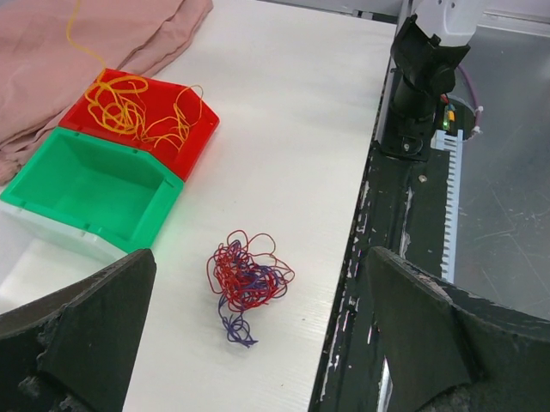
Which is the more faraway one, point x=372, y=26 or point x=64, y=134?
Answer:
point x=372, y=26
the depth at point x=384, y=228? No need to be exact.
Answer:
approx. 497mm
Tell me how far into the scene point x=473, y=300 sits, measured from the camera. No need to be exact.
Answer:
approx. 92mm
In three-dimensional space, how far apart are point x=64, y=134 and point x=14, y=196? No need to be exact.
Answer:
approx. 100mm
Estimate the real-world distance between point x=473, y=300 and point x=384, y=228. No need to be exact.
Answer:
approx. 416mm
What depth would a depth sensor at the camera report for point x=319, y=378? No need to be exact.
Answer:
approx. 409mm
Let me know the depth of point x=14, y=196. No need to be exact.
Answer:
approx. 434mm
